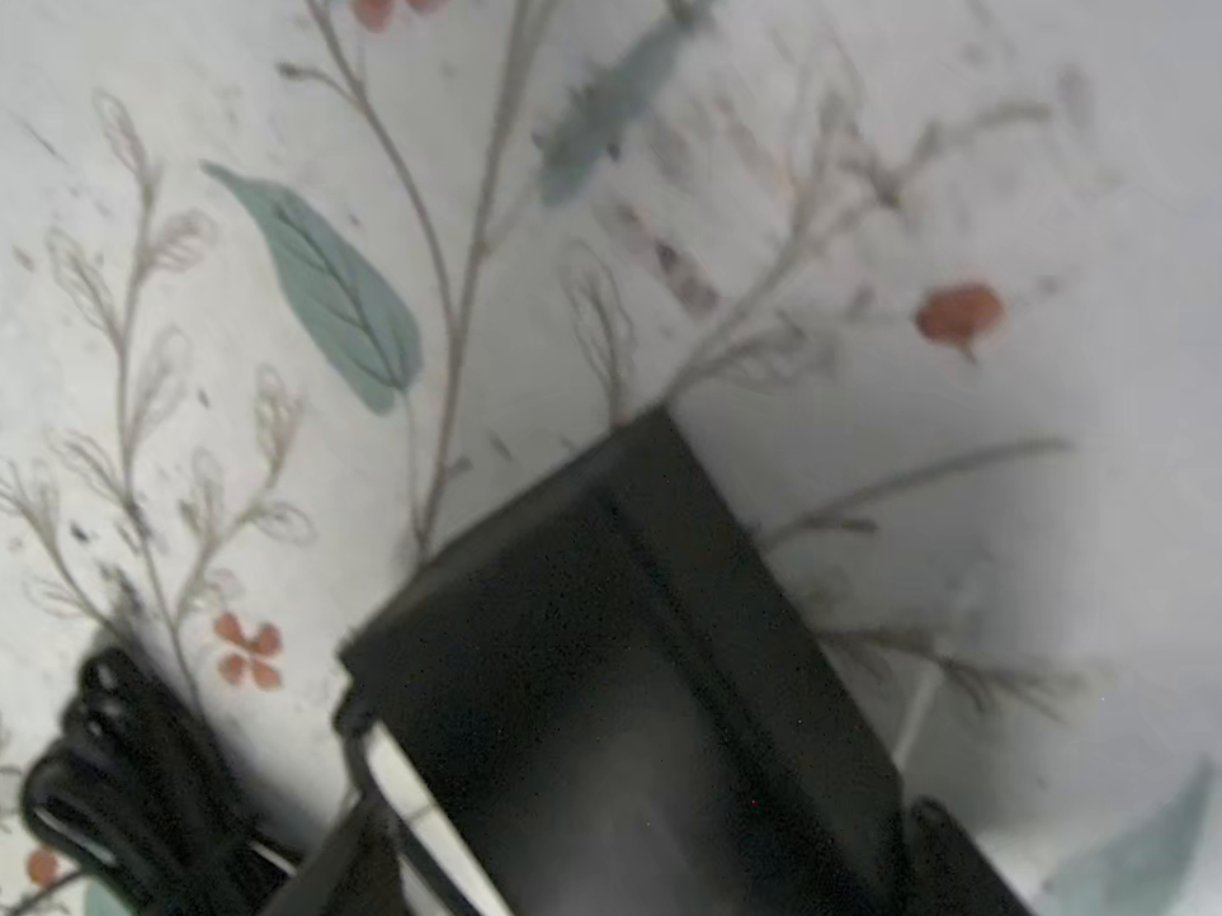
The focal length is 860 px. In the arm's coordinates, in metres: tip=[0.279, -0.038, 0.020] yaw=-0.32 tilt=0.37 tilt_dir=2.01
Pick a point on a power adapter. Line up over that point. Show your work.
Power adapter: pixel (632, 774)
Where the gripper would land: (638, 846)
Error right in the image ~ 0.004 m
Error up in the image ~ 0.018 m
Image right, in the arm's axes = (cos(yaw), sin(yaw)) = (cos(-0.32), sin(-0.32)) = (0.949, -0.315)
Image up, in the arm's axes = (-sin(yaw), cos(yaw)) = (0.315, 0.949)
Move = error right * image right + error up * image up = 0.004 * (0.949, -0.315) + 0.018 * (0.315, 0.949) = (0.009, 0.016) m
New position = tip + move = (0.279, -0.038) + (0.009, 0.016) = (0.288, -0.022) m
Length of the move = sqrt(0.009**2 + 0.016**2) = 0.018 m
Already lined up (within 0.02 m)? 0.018 < 0.02, so yes
